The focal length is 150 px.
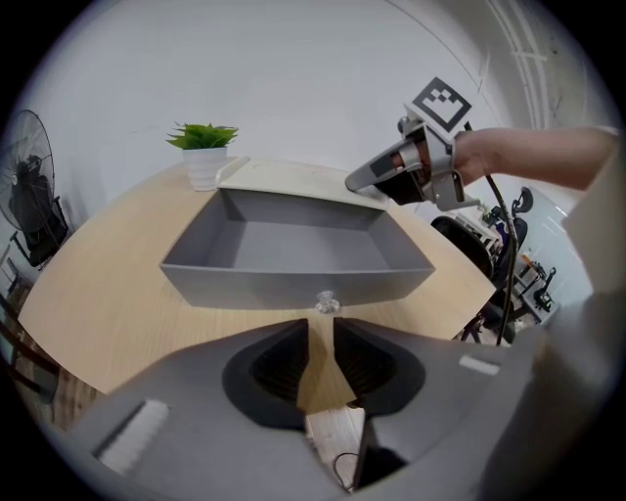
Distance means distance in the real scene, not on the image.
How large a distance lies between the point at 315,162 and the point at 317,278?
0.93 m

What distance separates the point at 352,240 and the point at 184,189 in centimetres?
40.7

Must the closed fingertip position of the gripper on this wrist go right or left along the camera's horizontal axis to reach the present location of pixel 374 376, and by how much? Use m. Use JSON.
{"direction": "right", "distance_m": 0.021}

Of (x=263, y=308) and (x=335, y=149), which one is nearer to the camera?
(x=263, y=308)

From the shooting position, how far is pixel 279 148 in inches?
29.16

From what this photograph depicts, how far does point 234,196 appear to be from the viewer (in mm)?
174

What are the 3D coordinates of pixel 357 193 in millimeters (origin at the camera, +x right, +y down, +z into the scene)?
(65, -86, 212)

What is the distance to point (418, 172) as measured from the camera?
15.9 centimetres

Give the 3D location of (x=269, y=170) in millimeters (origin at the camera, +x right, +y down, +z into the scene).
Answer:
(-73, -126, 214)

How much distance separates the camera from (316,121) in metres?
0.69

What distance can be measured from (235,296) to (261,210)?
131 millimetres

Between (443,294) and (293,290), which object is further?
(443,294)

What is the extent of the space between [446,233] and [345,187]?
0.74 m

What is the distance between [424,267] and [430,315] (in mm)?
64

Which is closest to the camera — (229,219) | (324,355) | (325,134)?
(324,355)

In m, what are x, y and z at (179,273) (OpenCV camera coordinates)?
(-0.110, 0.020, 0.094)

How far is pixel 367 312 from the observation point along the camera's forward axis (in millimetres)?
142

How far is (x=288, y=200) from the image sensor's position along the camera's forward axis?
0.19 metres

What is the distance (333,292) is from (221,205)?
0.17 meters

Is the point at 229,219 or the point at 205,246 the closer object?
the point at 205,246

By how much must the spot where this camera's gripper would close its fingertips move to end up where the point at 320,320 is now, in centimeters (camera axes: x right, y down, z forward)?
(-0.3, 1.2, 1.8)

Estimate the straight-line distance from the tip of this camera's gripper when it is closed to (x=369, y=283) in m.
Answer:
0.05

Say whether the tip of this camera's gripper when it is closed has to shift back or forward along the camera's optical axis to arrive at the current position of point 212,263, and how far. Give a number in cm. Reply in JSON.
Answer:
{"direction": "forward", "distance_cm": 3.0}

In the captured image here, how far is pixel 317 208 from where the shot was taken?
208 millimetres

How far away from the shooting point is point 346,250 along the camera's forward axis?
0.21 metres

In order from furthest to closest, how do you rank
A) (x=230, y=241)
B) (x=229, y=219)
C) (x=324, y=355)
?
1. (x=229, y=219)
2. (x=230, y=241)
3. (x=324, y=355)

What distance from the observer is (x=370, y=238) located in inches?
9.58
